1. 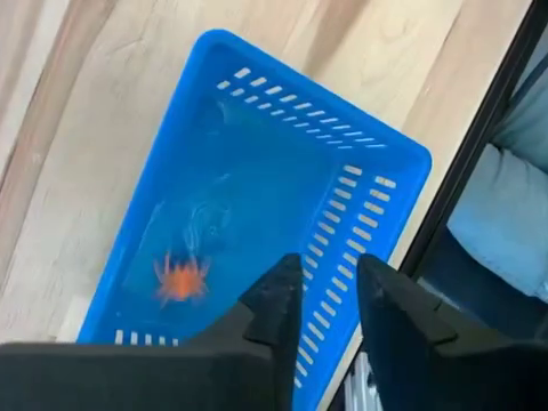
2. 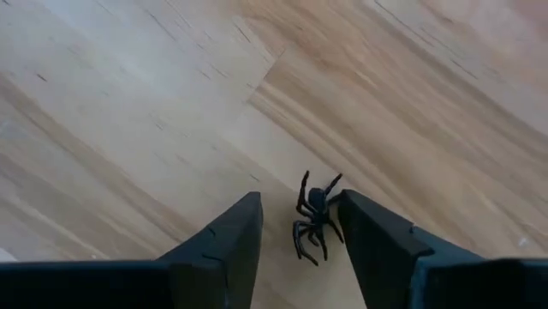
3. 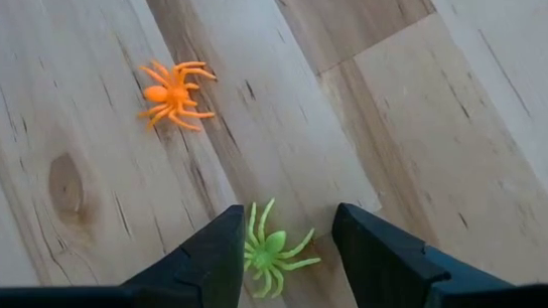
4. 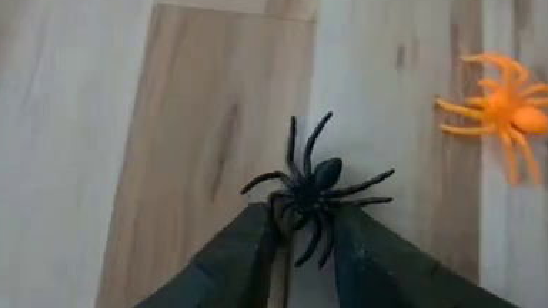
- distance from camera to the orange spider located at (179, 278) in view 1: 20.1 centimetres
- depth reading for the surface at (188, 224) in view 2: 9.9 centimetres
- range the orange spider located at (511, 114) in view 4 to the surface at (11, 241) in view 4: 10.5 centimetres
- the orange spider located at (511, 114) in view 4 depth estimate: 9.8 centimetres
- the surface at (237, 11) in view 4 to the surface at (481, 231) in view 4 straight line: 6.8 centimetres
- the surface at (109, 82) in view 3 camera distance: 10.2 centimetres
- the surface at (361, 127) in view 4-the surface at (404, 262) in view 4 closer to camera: the surface at (404, 262) in view 4
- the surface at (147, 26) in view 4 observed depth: 9.7 centimetres
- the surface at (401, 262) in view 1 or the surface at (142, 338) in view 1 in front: the surface at (142, 338) in view 1
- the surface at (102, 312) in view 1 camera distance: 13.7 centimetres
